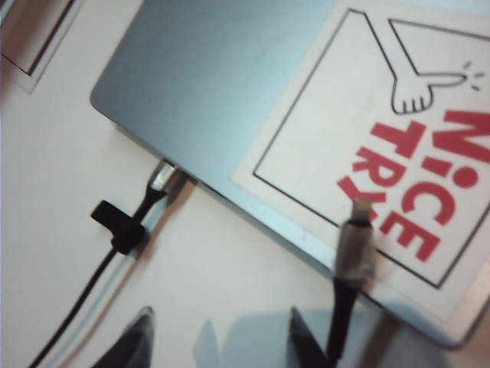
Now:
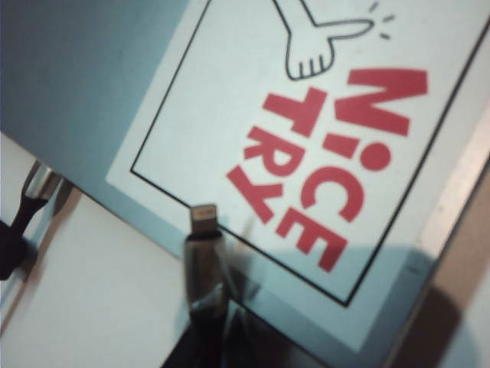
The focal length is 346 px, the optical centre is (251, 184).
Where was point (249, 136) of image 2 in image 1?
[357, 154]
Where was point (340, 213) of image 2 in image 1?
[435, 218]
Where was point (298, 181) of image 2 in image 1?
[399, 191]
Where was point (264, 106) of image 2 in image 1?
[371, 132]
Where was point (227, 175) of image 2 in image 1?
[337, 183]
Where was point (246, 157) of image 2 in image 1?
[354, 170]
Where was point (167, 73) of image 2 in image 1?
[287, 101]
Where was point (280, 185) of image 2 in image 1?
[384, 193]
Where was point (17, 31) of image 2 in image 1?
[150, 56]
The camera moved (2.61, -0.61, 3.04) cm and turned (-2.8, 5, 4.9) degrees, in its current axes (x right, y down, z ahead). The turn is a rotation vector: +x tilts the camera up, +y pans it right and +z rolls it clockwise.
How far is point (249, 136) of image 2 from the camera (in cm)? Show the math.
Match in image 1: (357, 154)
Lens distortion: small
Without the rotation = (357, 154) rotated by (2.8, -5, -4.9) degrees = (322, 130)
Disparity in x = 322 - 249 = 73 px
Pixels from centre = 322 - 251 = 71 px
Depth = (focal length × move right - pixels from centre × move ahead) / disparity = (346 × 2.61 - 71 × 3.04) / 73 = (903.06 - 215.84) / 73 = 687.22 / 73 = 9.4 cm
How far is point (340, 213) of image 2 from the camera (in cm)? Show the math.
Match in image 1: (435, 218)
Lens distortion: small
Without the rotation = (435, 218) rotated by (2.8, -5, -4.9) degrees = (399, 186)
Disparity in x = 399 - 340 = 59 px
Pixels from centre = 399 - 251 = 148 px
Depth = (focal length × move right - pixels from centre × move ahead) / disparity = (346 × 2.61 - 148 × 3.04) / 59 = (903.06 - 449.92) / 59 = 453.14 / 59 = 7.7 cm
